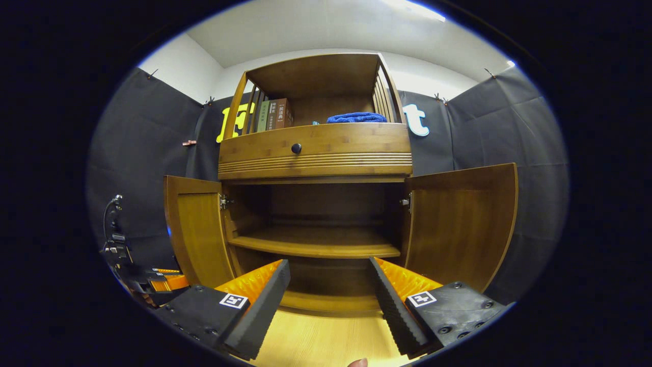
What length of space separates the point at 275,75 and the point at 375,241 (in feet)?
2.863

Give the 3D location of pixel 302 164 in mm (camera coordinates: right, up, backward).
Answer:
(-61, 64, -402)

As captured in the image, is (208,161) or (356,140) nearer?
(356,140)

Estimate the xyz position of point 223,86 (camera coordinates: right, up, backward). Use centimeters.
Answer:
(-90.8, 100.2, -94.1)

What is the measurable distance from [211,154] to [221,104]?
0.463m

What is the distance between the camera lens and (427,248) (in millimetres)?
266

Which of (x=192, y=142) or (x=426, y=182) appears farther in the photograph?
(x=192, y=142)

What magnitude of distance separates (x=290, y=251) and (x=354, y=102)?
84.5 centimetres

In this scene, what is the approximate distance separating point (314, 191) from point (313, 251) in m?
0.413

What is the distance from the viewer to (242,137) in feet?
1.410

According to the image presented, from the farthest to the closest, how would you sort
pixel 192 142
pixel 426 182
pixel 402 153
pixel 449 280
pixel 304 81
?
pixel 192 142 > pixel 304 81 > pixel 402 153 > pixel 426 182 > pixel 449 280

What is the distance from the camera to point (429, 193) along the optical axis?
0.893ft

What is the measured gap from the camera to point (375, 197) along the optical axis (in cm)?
77.5

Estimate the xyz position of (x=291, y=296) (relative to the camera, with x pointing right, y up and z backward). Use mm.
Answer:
(-147, -509, -522)

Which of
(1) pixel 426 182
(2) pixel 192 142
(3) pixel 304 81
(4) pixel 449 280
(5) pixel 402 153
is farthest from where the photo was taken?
(2) pixel 192 142

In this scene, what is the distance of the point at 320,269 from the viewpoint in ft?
2.498

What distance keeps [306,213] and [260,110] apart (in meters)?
0.614

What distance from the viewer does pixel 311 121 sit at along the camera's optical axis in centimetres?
79.5

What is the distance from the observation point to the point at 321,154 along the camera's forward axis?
0.399m

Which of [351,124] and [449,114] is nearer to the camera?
[351,124]

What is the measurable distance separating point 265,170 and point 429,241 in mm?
433

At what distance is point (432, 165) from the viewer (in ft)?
2.940

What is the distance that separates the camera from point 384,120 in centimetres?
43.4
